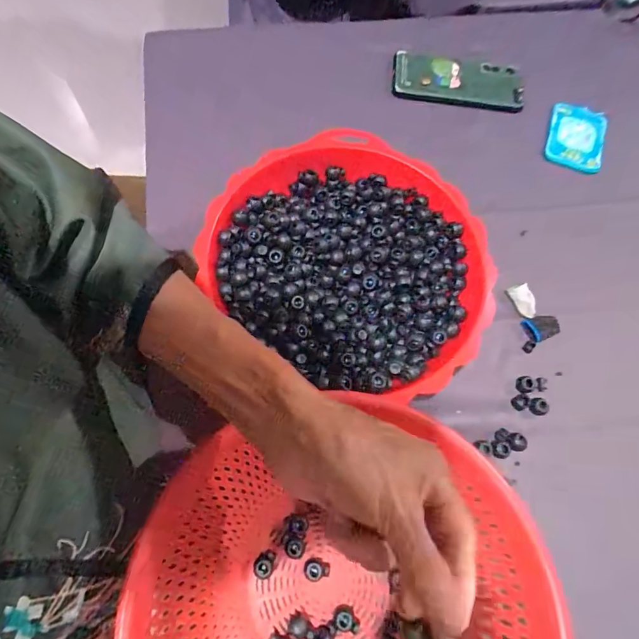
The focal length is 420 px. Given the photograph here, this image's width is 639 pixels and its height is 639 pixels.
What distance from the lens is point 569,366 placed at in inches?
16.64

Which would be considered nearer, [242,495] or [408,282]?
[242,495]

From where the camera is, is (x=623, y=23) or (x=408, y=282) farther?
(x=623, y=23)

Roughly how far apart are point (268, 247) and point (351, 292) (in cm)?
8.6

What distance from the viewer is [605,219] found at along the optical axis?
471 millimetres

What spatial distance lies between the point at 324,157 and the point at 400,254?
0.382ft

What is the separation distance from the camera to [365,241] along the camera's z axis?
0.392 m

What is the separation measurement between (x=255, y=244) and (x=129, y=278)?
0.142 m

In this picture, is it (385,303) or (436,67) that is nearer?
(385,303)

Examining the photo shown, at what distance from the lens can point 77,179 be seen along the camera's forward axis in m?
0.239

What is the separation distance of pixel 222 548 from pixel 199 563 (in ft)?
0.070

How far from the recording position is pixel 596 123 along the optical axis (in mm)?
521

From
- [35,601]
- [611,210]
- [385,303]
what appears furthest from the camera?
[611,210]

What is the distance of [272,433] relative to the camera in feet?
0.700

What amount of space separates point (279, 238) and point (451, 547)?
26.2cm

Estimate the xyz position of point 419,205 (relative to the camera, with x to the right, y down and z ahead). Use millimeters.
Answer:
(93, -108, 398)

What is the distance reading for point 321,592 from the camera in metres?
0.339

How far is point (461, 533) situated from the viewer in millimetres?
225

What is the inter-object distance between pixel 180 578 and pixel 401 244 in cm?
32.0

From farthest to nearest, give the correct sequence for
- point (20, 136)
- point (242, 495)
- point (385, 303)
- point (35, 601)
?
1. point (385, 303)
2. point (242, 495)
3. point (35, 601)
4. point (20, 136)

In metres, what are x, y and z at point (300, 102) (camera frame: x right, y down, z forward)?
(-0.033, -0.374, 0.706)

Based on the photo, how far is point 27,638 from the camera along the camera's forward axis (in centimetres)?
24.6

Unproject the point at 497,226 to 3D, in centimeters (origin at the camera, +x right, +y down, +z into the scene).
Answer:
(18.8, -10.0, 45.8)
